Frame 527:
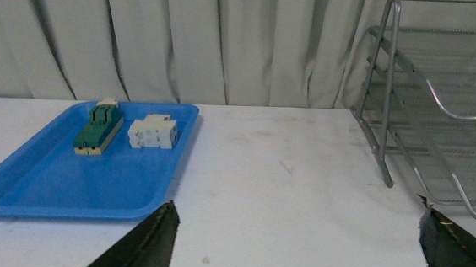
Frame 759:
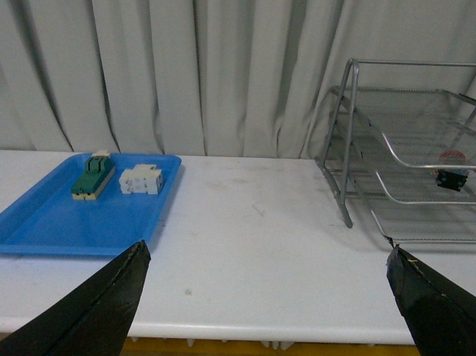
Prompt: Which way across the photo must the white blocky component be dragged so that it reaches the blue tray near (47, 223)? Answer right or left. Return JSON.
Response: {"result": "left"}

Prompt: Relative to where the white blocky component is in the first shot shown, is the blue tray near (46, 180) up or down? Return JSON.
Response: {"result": "down"}

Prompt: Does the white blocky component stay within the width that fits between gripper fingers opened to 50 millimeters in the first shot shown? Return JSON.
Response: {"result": false}

